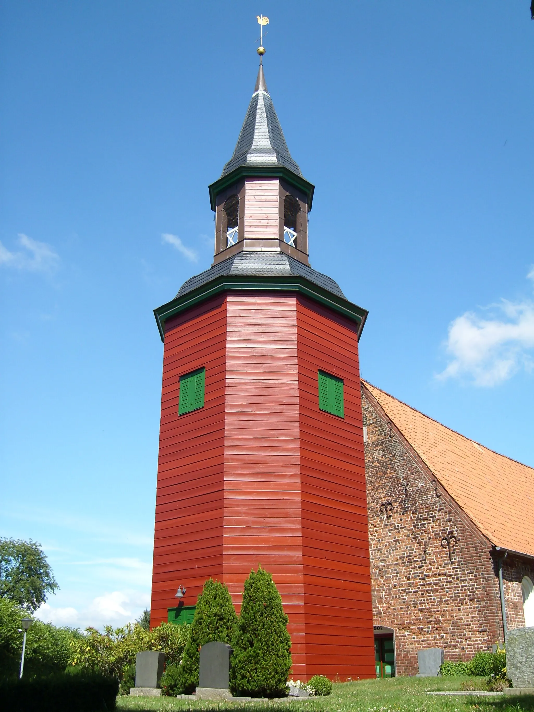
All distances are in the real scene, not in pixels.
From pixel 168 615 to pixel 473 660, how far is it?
24.6 feet

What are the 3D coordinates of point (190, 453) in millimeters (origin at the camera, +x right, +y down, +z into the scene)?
(-1838, 2365, 16656)

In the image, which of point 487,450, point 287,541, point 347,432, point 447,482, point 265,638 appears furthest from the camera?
point 487,450

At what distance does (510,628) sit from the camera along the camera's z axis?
17.7 metres

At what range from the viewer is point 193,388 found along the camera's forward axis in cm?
1744

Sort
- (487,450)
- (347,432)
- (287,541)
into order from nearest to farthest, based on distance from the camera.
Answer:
1. (287,541)
2. (347,432)
3. (487,450)

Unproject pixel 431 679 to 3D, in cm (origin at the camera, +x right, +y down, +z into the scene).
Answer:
(376, 738, 1573)

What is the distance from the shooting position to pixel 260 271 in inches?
697

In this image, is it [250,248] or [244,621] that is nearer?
[244,621]

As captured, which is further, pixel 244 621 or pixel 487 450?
pixel 487 450

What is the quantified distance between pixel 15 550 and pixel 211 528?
5462 cm

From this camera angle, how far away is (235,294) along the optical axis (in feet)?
57.3

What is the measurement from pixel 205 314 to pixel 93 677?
10267mm

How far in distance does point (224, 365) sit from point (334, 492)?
13.3 feet

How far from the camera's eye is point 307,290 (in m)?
17.7

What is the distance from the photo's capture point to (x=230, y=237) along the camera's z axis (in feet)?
64.8

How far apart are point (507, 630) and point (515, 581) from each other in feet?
6.85

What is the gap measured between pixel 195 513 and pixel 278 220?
827cm

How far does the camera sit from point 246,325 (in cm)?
1716

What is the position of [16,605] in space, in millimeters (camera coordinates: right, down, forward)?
(-12403, 12319, 34031)

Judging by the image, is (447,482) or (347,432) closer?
(347,432)

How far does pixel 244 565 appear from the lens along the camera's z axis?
14.7 meters

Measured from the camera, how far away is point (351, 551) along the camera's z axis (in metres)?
16.4
